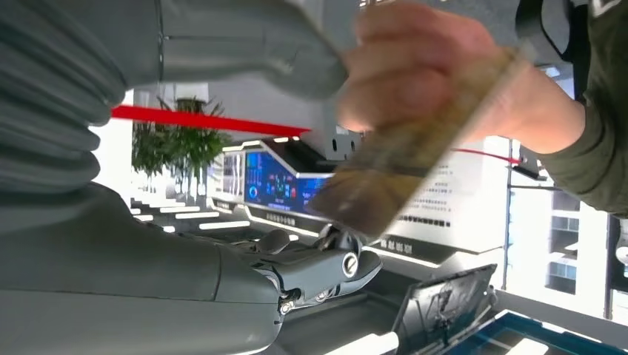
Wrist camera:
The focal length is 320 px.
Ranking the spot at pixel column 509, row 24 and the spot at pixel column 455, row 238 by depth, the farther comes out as the spot at pixel column 455, row 238.
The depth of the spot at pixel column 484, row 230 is 4.94 meters.
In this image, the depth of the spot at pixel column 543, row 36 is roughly 0.78 meters.
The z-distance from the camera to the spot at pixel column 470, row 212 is 4.97 meters.
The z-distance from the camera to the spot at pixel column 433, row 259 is 5.38 meters.
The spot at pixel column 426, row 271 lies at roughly 5.46 meters from the camera.
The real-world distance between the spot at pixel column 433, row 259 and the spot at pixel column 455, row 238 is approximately 0.53 meters.
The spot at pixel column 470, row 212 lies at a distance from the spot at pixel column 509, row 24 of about 3.44 meters.
